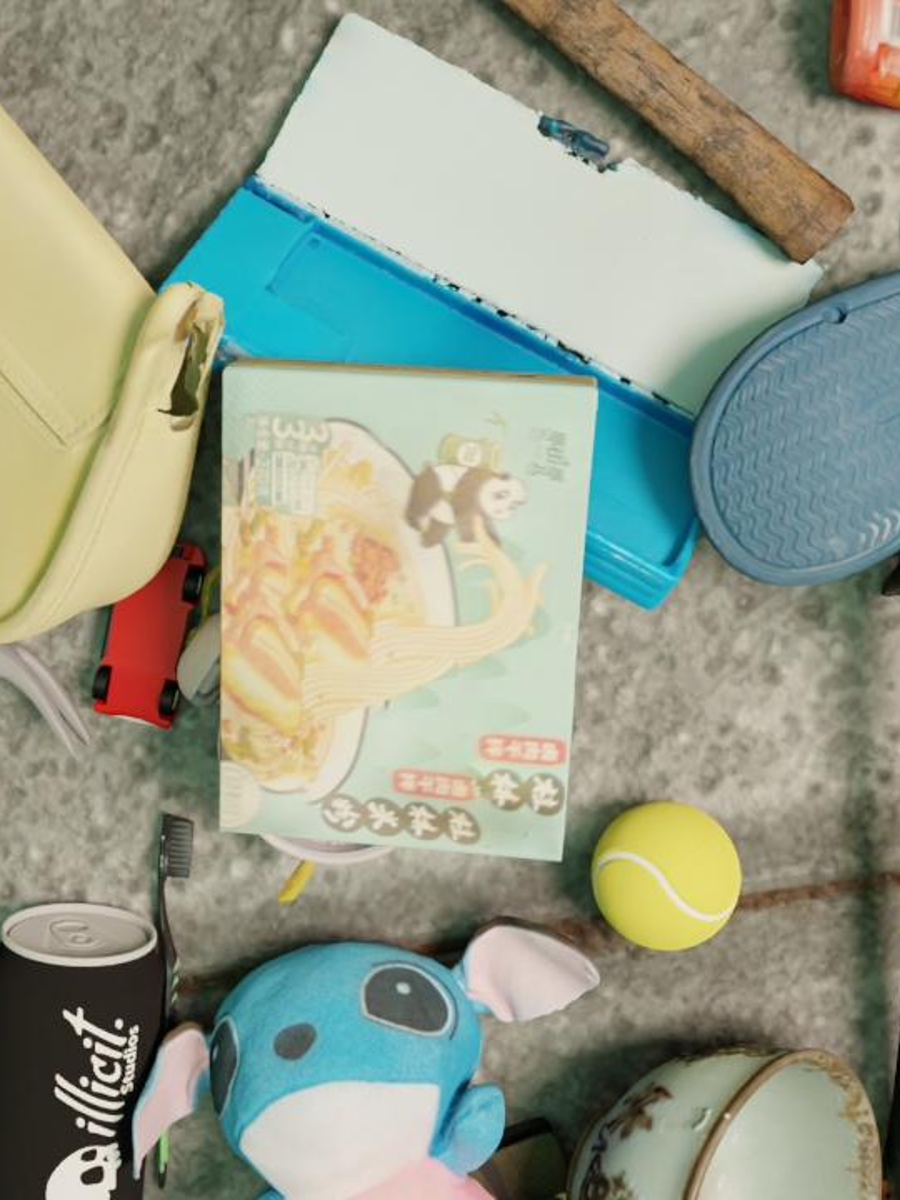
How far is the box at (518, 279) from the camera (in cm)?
66.3
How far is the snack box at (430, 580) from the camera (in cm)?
61.2
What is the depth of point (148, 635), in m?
0.691
